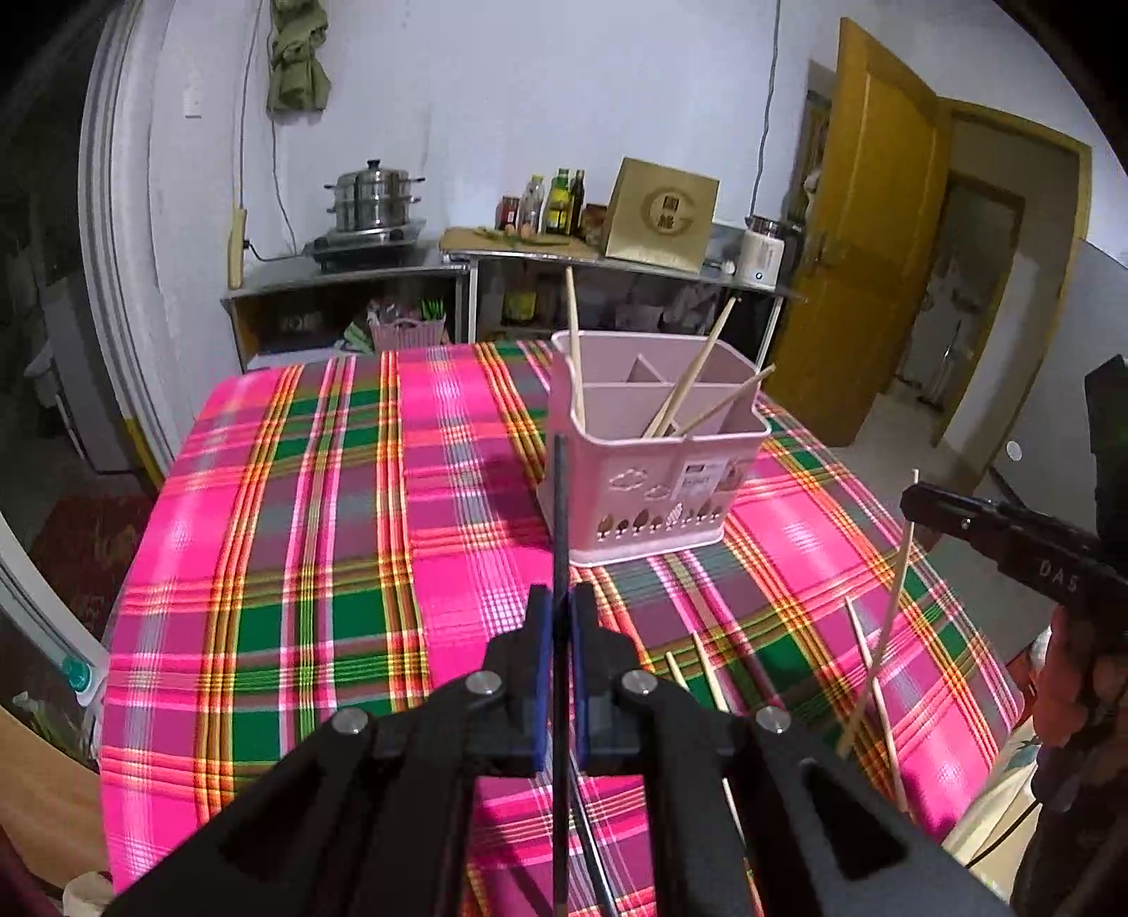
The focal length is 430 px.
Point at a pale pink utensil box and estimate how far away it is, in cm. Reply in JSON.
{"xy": [640, 498], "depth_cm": 28.7}
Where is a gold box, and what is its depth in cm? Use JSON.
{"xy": [660, 211], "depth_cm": 101.8}
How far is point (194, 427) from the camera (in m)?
0.381
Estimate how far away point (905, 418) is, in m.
2.487
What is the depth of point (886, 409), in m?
2.520
